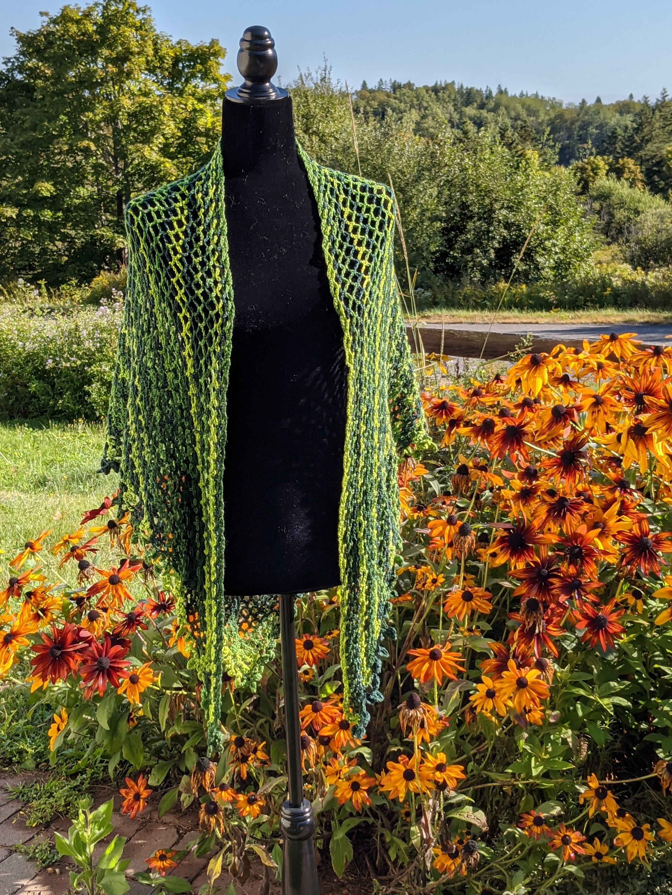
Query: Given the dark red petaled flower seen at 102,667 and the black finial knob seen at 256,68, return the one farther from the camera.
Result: I'd go with the dark red petaled flower.
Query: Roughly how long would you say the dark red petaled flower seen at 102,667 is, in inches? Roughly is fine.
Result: 4 in or so.
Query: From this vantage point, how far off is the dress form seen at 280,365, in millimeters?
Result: 1638 mm, roughly.
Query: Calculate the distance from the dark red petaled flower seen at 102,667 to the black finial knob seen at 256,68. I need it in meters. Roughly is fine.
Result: They're about 0.96 m apart.
